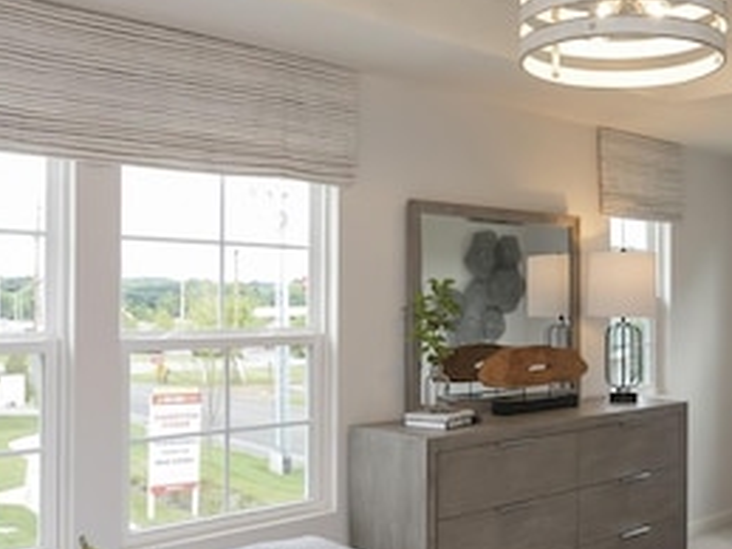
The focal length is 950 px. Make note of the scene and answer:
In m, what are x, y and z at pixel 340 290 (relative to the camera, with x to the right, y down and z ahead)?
(-0.08, 0.06, 3.86)

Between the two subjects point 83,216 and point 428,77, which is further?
point 428,77

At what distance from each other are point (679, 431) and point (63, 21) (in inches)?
125

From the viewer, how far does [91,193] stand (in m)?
3.27

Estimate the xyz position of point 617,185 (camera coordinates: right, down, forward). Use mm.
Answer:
(1323, -469, 4826)

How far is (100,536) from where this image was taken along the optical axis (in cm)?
330

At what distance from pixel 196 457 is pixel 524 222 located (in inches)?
71.0

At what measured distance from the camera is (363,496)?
12.4ft

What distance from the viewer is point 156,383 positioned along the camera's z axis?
11.5 feet

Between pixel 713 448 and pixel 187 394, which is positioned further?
pixel 713 448

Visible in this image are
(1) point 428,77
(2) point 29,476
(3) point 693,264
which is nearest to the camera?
(2) point 29,476

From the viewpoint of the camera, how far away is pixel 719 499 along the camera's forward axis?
18.1 ft

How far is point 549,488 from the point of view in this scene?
387 cm

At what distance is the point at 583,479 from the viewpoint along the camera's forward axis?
4.00m

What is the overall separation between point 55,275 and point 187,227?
0.48 m

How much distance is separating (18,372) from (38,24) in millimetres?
1076

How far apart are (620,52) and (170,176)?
5.78ft

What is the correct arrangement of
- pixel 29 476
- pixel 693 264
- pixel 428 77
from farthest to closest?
1. pixel 693 264
2. pixel 428 77
3. pixel 29 476

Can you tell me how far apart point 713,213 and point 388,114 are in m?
2.57

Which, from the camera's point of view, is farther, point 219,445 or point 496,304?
point 496,304

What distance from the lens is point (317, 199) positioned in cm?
388

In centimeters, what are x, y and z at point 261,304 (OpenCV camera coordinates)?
(-38, 11, 376)

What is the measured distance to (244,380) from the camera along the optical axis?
3705 millimetres
